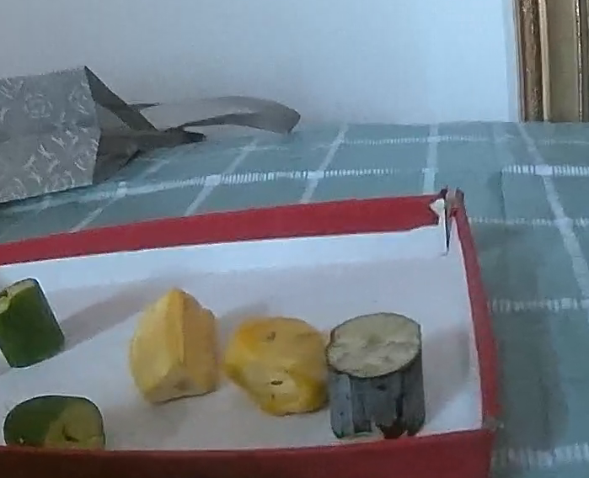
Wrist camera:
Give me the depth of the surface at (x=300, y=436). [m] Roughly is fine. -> 0.22
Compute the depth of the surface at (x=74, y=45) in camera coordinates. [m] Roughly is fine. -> 0.87
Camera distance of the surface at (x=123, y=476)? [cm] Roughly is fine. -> 19
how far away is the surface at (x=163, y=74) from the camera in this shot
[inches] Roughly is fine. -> 34
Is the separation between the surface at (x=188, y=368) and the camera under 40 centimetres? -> yep
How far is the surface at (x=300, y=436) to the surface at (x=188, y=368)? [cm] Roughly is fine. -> 6
